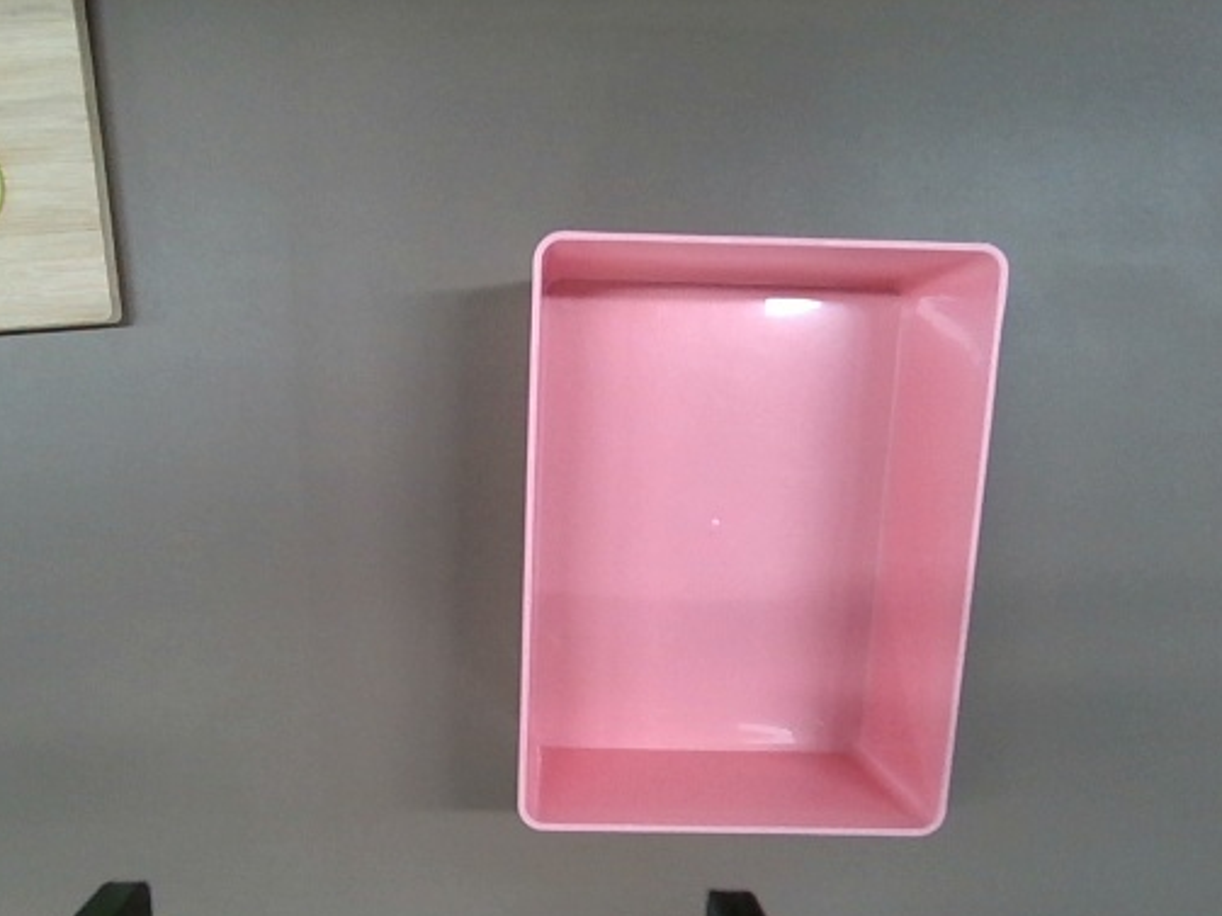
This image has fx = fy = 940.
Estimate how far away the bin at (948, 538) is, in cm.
54.0
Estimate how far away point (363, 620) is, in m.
0.606
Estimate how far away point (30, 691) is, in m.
0.614
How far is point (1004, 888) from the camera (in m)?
0.639
